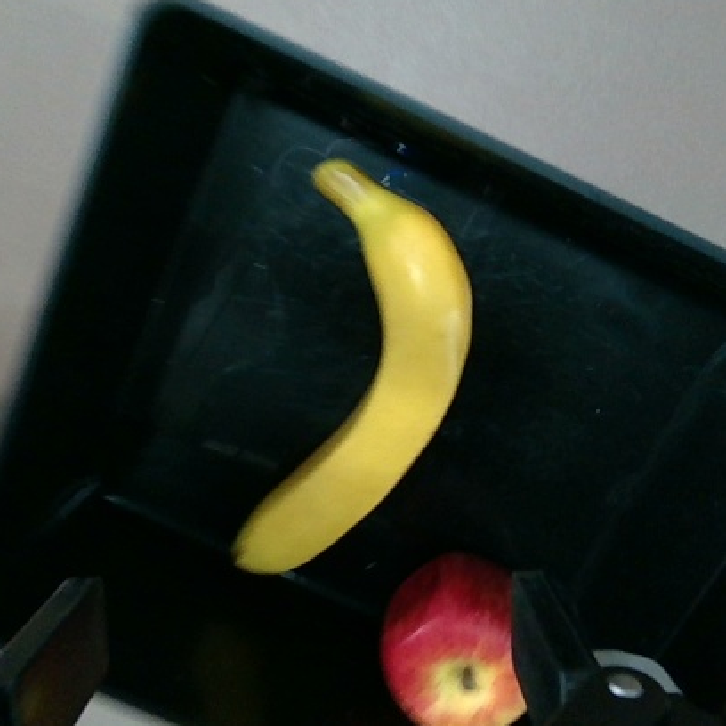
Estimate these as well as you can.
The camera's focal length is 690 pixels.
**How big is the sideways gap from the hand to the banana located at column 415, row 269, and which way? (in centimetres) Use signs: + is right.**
3.4

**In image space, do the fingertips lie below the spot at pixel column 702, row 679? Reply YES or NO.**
NO.

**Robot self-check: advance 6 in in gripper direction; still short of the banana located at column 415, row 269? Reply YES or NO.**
NO.

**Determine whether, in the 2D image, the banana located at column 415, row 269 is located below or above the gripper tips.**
Above.

